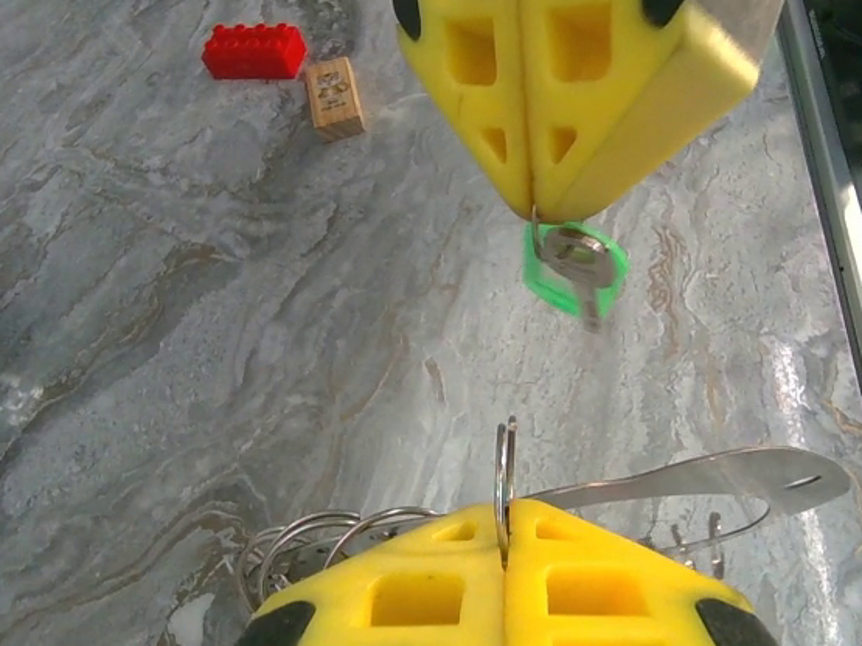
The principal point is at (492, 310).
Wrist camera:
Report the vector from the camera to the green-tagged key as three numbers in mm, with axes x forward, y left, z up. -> (117, -16, 8)
